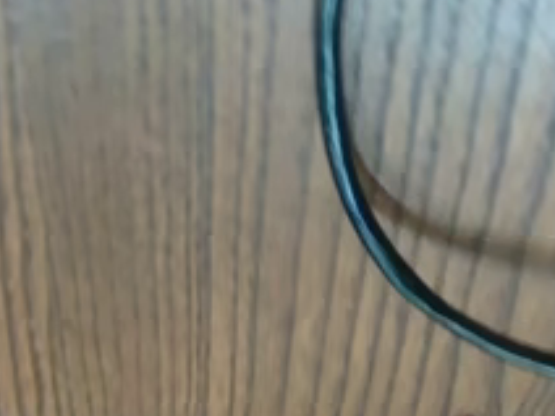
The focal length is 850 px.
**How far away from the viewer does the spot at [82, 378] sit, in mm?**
I'd say 231 millimetres.

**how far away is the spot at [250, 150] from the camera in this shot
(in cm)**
Around 17.4 centimetres.

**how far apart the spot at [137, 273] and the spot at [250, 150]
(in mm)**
That's roughly 47 millimetres.

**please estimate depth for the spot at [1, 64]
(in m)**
About 0.166 metres.

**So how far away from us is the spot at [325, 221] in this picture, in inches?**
7.3 inches from the camera.

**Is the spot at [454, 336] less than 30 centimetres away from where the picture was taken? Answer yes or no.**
yes

